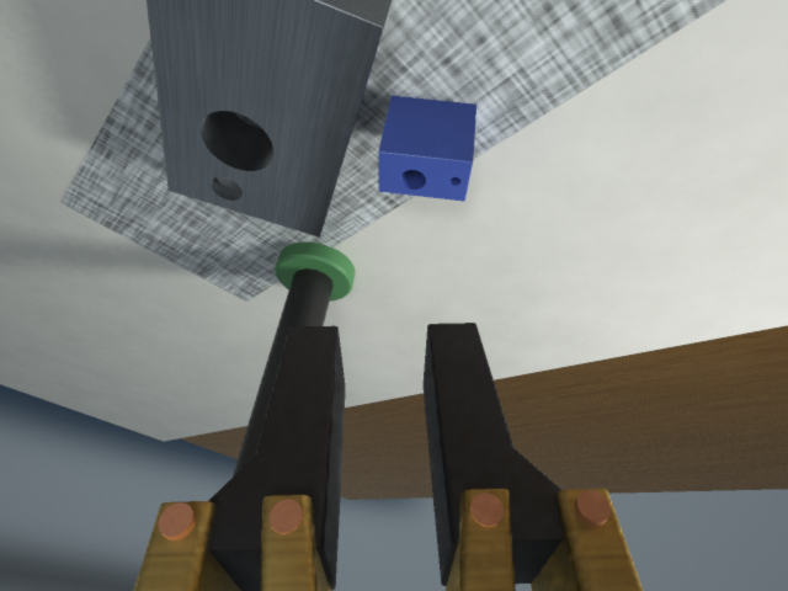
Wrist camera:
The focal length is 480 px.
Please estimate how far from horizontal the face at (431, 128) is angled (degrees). approx. 90°
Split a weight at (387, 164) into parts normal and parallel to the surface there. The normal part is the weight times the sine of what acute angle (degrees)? approx. 90°
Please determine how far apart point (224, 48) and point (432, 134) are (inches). approx. 6 inches
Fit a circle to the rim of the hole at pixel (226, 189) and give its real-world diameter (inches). approx. 1 inch
